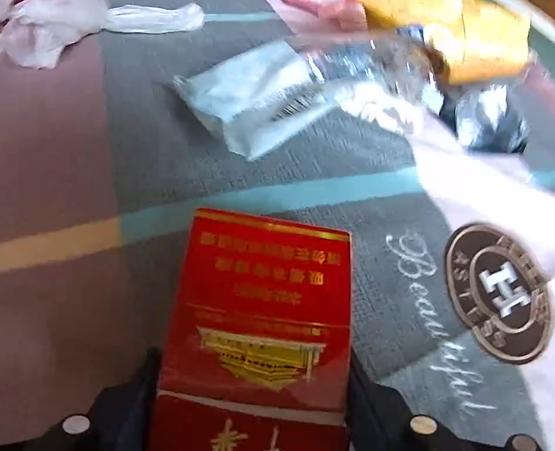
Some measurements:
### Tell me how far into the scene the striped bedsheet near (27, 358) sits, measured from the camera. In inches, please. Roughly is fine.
about 4 in

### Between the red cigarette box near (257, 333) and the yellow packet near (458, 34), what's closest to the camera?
the red cigarette box

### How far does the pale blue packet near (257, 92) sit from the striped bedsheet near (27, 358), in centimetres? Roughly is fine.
about 15 cm

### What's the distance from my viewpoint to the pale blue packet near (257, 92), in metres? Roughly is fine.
about 0.17 m

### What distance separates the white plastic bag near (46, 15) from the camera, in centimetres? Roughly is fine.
about 16 cm

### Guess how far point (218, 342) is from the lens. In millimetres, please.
about 100 mm

